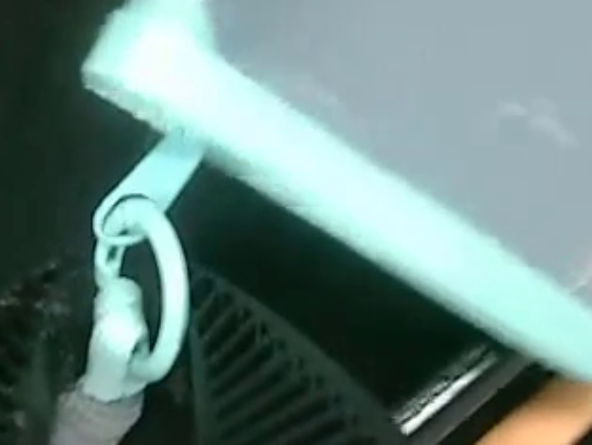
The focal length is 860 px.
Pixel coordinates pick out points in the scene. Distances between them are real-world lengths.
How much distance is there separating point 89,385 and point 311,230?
62mm

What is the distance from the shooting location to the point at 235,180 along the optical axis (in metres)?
0.165

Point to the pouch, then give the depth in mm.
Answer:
[498,6], 168 mm

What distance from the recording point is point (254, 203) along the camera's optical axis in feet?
0.547

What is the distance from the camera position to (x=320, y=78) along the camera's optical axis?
0.163 meters

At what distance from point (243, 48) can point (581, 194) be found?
2.85 inches

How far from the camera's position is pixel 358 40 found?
16.4cm

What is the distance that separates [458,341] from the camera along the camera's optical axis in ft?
0.591

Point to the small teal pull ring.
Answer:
[140, 262]

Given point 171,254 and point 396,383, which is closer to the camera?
point 171,254

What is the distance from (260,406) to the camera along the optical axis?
103 millimetres

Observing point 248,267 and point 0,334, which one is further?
point 248,267

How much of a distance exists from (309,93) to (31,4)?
5.4 cm

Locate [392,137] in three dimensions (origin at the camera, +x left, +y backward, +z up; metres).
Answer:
(-0.018, -0.166, 0.016)

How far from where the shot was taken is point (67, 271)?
0.406ft

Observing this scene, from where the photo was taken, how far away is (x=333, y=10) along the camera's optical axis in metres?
0.163

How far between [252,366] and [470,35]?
0.087 m

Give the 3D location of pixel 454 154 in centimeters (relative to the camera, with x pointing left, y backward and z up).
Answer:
(-3.0, -16.9, 1.3)

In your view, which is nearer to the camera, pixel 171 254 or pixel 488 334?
pixel 171 254
